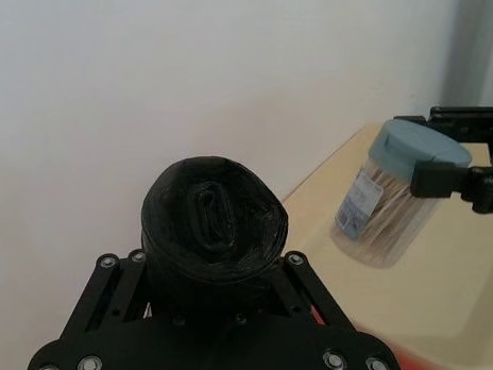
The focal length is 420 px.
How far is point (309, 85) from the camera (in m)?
0.517
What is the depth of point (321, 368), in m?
0.110
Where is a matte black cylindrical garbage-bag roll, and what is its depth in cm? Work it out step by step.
Position in the image: (214, 222)
Edge pixels: (214, 157), (214, 308)
Apparent span = 308 - 157 = 151 px
Real span ≈ 4.9 cm
Distance from the camera = focal length × real span / apparent span = 420 × 4.9 / 151 = 13.6 cm
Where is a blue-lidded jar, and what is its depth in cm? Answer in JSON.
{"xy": [379, 217], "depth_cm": 24.2}
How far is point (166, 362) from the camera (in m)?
0.111
